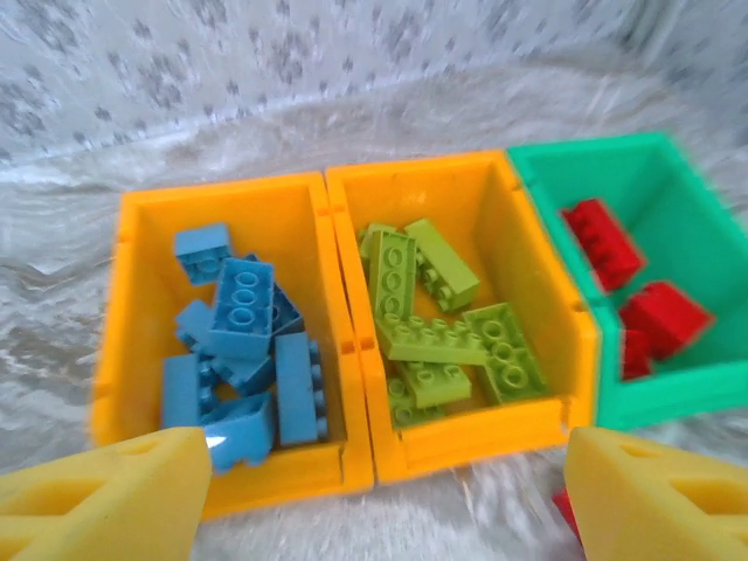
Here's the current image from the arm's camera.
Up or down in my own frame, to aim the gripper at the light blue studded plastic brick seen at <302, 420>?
Move down.

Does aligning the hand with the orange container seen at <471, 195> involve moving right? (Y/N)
Y.

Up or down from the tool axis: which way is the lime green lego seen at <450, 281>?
You'd move down.

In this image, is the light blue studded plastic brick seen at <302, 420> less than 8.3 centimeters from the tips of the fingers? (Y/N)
N.

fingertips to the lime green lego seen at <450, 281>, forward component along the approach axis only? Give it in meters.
About 0.199 meters along the axis.

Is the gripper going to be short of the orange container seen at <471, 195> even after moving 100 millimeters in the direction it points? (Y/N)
Y.

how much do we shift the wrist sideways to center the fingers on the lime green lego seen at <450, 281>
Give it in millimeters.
It's 42 millimeters to the right.

